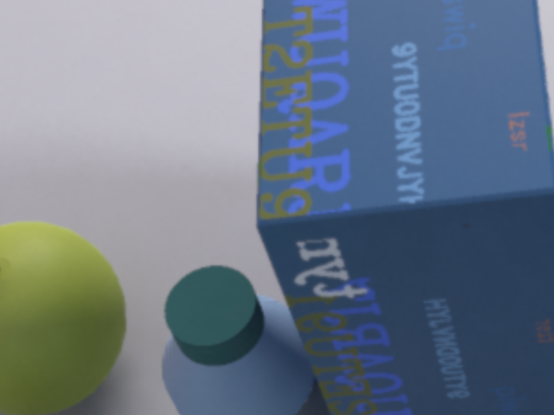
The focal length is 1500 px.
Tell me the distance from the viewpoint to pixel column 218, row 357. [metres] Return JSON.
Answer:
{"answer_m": 0.476}
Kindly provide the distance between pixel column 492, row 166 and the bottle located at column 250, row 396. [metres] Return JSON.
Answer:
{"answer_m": 0.221}
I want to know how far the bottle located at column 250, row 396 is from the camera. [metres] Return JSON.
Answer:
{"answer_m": 0.487}
